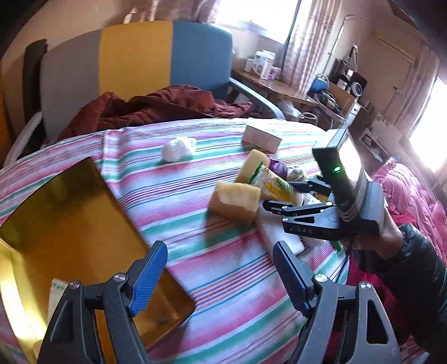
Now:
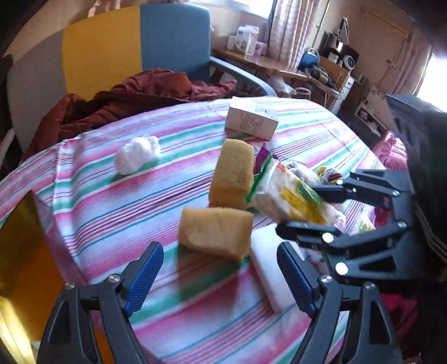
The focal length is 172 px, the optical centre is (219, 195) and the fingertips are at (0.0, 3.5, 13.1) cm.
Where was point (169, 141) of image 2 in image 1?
[200, 144]
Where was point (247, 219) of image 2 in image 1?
[257, 191]
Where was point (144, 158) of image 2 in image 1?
[184, 152]
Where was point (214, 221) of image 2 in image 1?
[237, 190]
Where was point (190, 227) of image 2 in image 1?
[221, 192]
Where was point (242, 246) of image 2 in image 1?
[253, 206]
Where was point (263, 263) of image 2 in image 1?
[265, 226]
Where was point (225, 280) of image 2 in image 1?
[238, 237]
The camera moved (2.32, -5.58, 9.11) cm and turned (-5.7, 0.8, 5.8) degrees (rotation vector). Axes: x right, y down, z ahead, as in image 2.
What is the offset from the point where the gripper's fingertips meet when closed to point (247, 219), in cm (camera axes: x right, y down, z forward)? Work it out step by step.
Match in image 1: (257, 191)
Lens distortion: small
Corrected for the turn = (257, 191) rotated by (5.7, -0.8, -5.8) degrees = (253, 170)
Disparity in y = 170 − 219 = -49 px
Pixels from centre = 170 − 195 = -25 px
Depth = (focal length × move down − pixels from centre × move ahead) / disparity = (172 × (-5.58) − (-25) × 9.11) / (-49) = (-959.76 − (-227.75)) / (-49) = -732.01 / (-49) = 14.9 cm
Right of the camera = (x − centre x) × depth / focal length = (247 − 219) × 14.9 / 172 = 2.4 cm
Down from the camera = (y − centre y) × depth / focal length = (219 − 195) × 14.9 / 172 = 2.1 cm
From the fingertips = (right, down, depth) − fingertips = (2.4, 2.1, 14.9) − (0.0, 3.5, 13.1) = (2.4, -1.4, 1.8) cm
Between the fingers? no
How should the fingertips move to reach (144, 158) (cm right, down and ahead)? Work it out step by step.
Match in image 1: (184, 152)
Lens distortion: too large to triangulate
Estimated depth ≈ 22.0 cm
Right of the camera ≈ -10.5 cm
Down from the camera ≈ -5.2 cm
From the fingertips = (right, down, depth) − fingertips = (-10.5, -5.2, 22.0) − (0.0, 3.5, 13.1) = (-10.5, -8.7, 8.9) cm
Between the fingers? no
